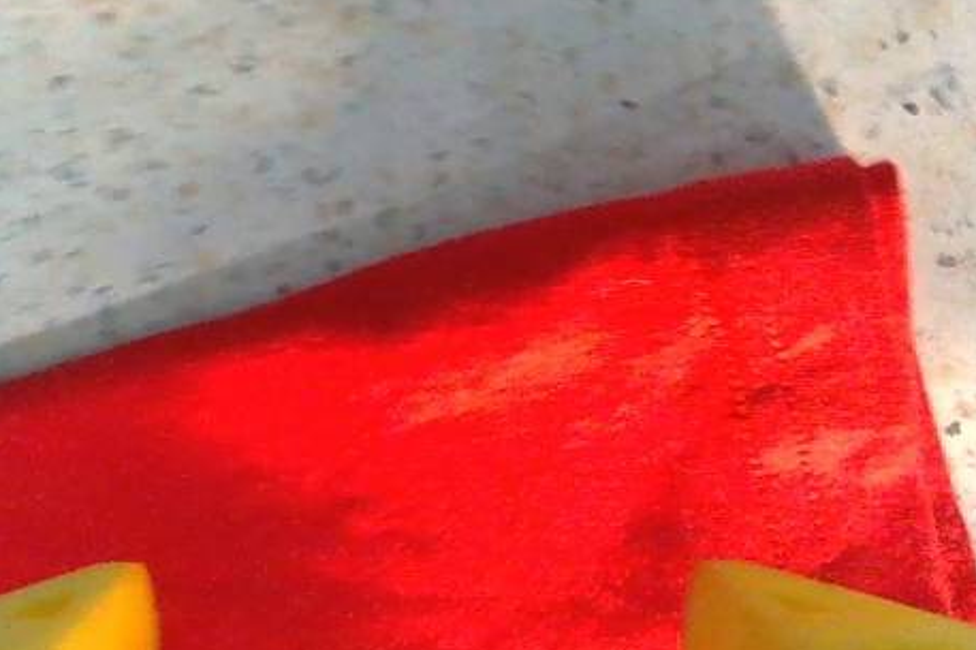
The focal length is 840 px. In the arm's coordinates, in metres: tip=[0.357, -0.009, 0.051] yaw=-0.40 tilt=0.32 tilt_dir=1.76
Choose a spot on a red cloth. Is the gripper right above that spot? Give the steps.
Red cloth: pixel (419, 494)
Spot straight below the gripper: (458, 483)
Gap right in the image ≈ -0.006 m
Gap up in the image ≈ -0.002 m
Image right, in the arm's axes = (cos(yaw), sin(yaw)) = (cos(-0.40), sin(-0.40)) = (0.921, -0.389)
Image up, in the arm's axes = (-sin(yaw), cos(yaw)) = (0.389, 0.921)
Move = gap right × image right + gap up × image up = -0.006 × (0.921, -0.389) + (-0.002) × (0.389, 0.921) = (-0.006, 0.000) m
Target = tip + move = (0.357, -0.009) + (-0.006, 0.000) = (0.351, -0.009) m
Length of the move = √((-0.006)² + 0.000²) = 0.006 m
Lined up (within 0.02 m)? 0.006 < 0.02, so yes
